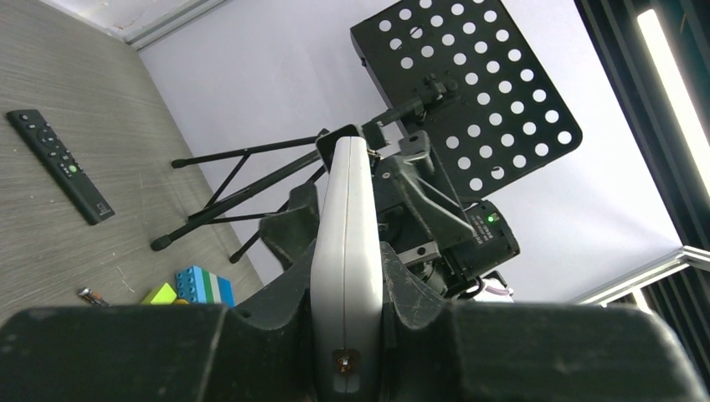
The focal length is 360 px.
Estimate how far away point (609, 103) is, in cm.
83.4
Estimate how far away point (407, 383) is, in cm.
6.2
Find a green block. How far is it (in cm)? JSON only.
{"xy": [160, 293], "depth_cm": 46.7}
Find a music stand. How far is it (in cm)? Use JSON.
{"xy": [486, 84], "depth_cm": 65.0}
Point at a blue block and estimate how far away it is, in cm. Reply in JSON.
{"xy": [201, 286], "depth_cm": 54.9}
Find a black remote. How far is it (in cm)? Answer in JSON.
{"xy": [59, 163], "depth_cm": 42.6}
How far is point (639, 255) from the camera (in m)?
0.874
